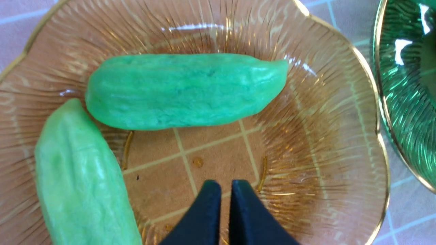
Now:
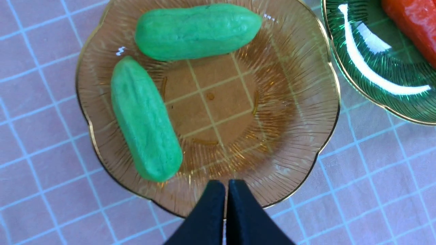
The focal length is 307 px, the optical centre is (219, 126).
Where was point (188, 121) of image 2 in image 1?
[162, 197]
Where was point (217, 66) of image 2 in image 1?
hidden
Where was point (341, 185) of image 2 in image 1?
out of view
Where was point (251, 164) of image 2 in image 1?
out of view
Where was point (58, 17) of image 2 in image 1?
out of view
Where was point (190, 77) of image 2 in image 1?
[169, 133]
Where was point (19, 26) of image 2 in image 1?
out of view
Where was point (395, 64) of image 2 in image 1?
out of view
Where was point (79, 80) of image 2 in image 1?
out of view
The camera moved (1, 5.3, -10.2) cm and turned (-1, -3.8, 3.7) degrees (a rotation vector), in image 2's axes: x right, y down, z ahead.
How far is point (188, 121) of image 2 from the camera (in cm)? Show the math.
Same point in image 1: (162, 197)
Lens distortion: small
Without the rotation = (162, 197) rotated by (1, 3.8, -3.7) degrees = (187, 194)
Parallax in y = 194 - 121 = 73 px
Pixels from centre = 194 - 126 = 68 px
Depth = (focal length · move down - pixels from centre · move ahead) / parallax = (307 · 5.3 - 68 · (-10.2)) / 73 = (1627.1 - (-693.6)) / 73 = 2320.7 / 73 = 31.8 cm
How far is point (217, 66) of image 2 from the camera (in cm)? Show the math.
Same point in image 1: hidden, so can't triangulate
Depth ≈ 32.0 cm
